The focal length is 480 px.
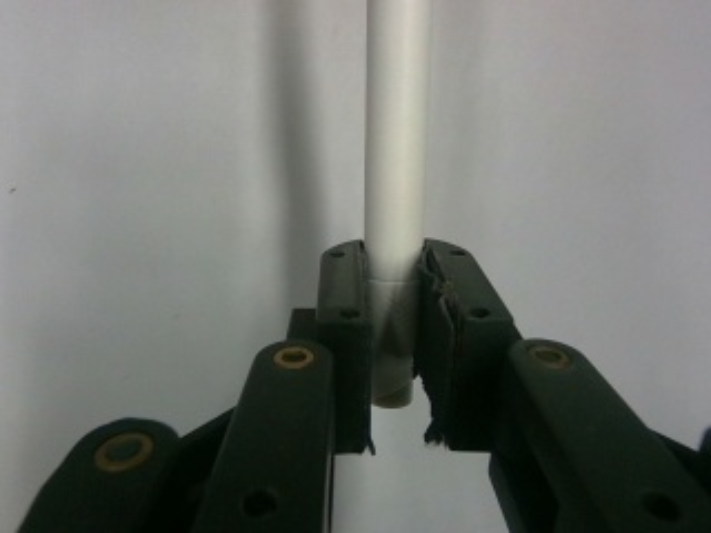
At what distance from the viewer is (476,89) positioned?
0.167 meters

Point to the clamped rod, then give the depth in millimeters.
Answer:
[398, 167], 83 millimeters

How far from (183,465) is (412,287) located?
0.171 ft

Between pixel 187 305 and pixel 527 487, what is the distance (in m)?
0.115

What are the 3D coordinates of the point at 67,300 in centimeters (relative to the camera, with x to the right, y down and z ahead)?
(-9.0, 1.1, 14.9)

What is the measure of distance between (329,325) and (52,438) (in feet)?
0.389

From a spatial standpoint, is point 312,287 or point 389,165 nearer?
point 389,165

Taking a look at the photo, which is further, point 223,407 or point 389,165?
point 223,407

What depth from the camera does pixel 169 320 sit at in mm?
150

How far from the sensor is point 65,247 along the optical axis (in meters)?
0.151

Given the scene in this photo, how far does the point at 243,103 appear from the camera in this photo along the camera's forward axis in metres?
0.161

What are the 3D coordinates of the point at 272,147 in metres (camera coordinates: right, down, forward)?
(-0.028, -0.039, 0.160)

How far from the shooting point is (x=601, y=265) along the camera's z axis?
0.529ft

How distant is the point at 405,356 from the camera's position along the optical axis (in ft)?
0.318

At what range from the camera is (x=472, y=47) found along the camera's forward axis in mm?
169

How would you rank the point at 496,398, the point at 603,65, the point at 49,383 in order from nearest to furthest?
1. the point at 496,398
2. the point at 49,383
3. the point at 603,65

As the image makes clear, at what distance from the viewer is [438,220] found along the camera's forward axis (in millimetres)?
160
